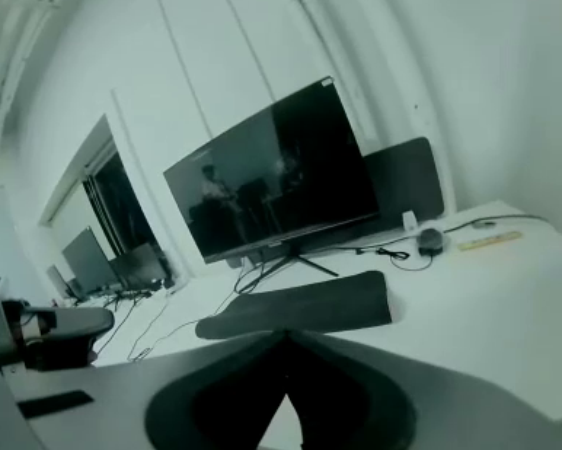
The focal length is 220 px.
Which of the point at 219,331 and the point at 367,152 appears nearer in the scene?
the point at 219,331

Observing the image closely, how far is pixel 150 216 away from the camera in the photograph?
1105 millimetres

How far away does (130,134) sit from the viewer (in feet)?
3.289

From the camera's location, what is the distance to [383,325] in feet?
1.128

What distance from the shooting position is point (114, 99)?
3.140 feet

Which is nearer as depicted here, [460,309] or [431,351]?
[431,351]

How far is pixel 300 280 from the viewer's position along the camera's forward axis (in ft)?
2.054

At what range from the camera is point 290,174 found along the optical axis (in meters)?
0.576

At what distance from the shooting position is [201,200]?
0.711 metres

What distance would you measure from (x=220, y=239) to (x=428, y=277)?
62.1cm

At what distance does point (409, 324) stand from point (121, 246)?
6.857ft

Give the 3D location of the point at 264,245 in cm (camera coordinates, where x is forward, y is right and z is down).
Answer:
(68.8, -5.3, 6.4)

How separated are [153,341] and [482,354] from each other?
31.66 inches

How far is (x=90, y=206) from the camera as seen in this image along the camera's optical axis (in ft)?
5.160

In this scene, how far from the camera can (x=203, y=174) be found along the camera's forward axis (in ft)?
2.210

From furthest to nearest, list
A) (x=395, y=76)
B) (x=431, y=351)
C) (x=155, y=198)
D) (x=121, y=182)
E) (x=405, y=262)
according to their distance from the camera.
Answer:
1. (x=121, y=182)
2. (x=155, y=198)
3. (x=395, y=76)
4. (x=405, y=262)
5. (x=431, y=351)

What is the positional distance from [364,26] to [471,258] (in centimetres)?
74.3

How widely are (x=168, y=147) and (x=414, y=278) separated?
1.086m

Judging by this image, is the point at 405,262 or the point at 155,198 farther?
the point at 155,198

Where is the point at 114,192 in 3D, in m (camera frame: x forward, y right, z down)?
(1.521, -1.323, -0.253)

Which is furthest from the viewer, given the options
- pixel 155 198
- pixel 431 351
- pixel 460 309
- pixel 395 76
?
pixel 155 198

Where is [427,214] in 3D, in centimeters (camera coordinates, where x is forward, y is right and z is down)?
(58.5, 43.9, -3.1)

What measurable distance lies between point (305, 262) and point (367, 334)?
0.381m
